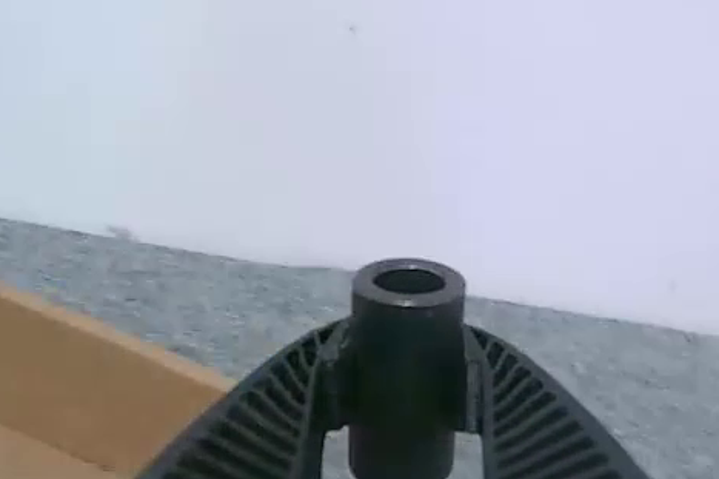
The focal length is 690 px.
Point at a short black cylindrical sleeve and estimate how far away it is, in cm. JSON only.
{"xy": [407, 416], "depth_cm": 11.7}
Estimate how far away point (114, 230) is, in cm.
37.6
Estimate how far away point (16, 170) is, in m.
0.354
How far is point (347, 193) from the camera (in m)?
0.397
